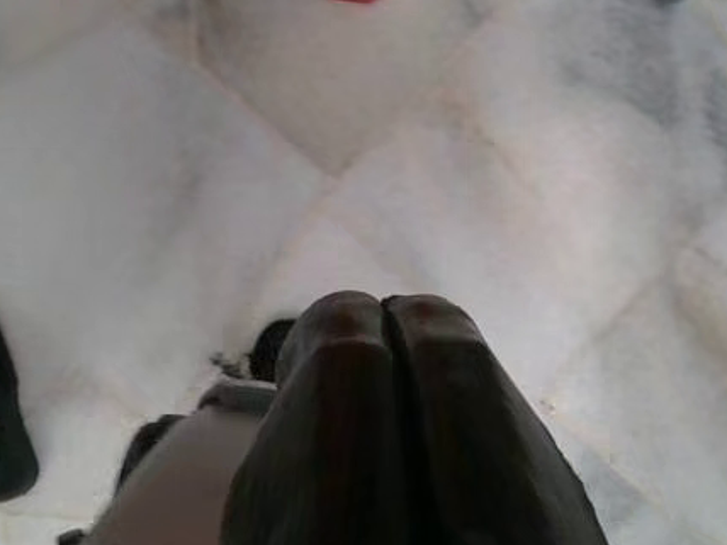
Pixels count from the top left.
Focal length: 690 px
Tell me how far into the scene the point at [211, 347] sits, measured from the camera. ~62.1 cm
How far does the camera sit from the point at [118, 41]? ~61.7 cm
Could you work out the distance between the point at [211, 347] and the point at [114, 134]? ~21.3 cm
